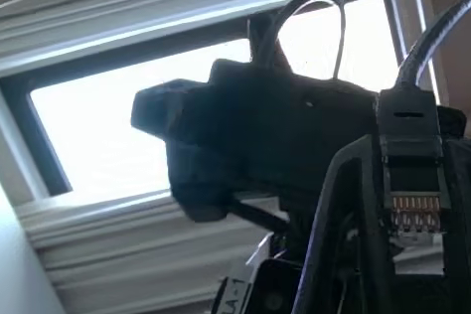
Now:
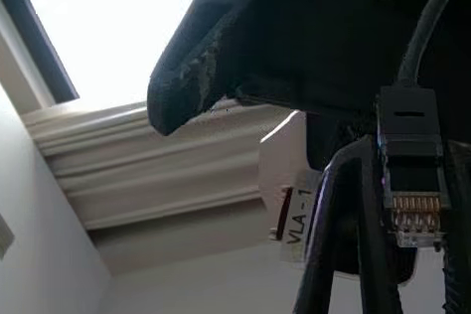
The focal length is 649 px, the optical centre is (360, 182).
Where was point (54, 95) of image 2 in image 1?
[48, 188]
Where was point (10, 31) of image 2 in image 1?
[9, 125]
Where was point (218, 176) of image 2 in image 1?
[209, 269]
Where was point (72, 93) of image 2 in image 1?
[66, 186]
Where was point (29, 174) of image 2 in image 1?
[18, 266]
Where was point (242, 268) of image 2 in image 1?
out of view
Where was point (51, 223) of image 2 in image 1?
out of view
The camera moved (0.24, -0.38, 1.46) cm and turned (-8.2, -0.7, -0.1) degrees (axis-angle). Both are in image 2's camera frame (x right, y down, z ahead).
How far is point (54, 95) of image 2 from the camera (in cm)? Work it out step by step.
Same point in image 1: (48, 188)
Lens distortion: small
Without the rotation = (48, 188) rotated by (8.2, 0.7, 0.1) degrees = (55, 94)
Parallax in x = 55 - 54 = 1 px, too small to triangulate
Estimated depth ≈ 297.6 cm
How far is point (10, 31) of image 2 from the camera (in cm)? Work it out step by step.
Same point in image 1: (9, 125)
Lens distortion: small
Without the rotation = (9, 125) rotated by (8.2, 0.7, 0.1) degrees = (11, 30)
Parallax in x = 11 - 10 = 1 px, too small to triangulate
Estimated depth ≈ 271.2 cm
